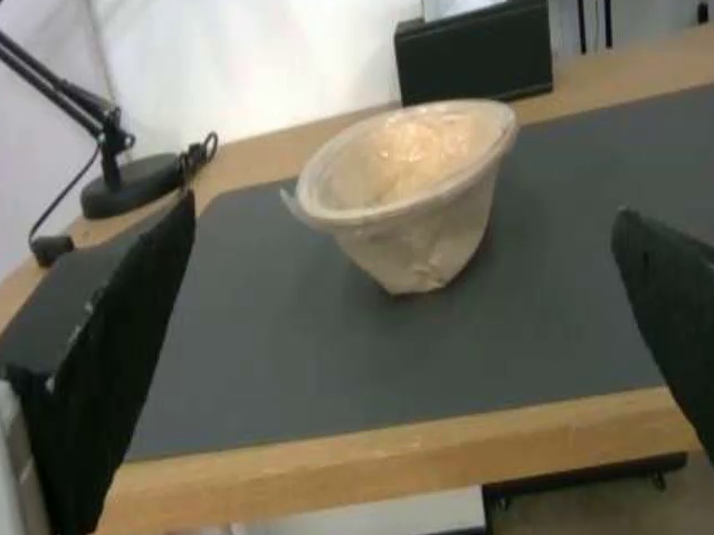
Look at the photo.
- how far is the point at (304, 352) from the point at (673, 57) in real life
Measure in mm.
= 582
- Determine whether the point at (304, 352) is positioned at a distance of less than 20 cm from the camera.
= no
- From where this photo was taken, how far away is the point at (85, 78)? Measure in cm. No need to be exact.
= 86
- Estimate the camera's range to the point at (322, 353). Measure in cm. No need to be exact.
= 36
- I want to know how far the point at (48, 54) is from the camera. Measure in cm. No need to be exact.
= 85
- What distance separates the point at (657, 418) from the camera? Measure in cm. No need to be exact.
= 26
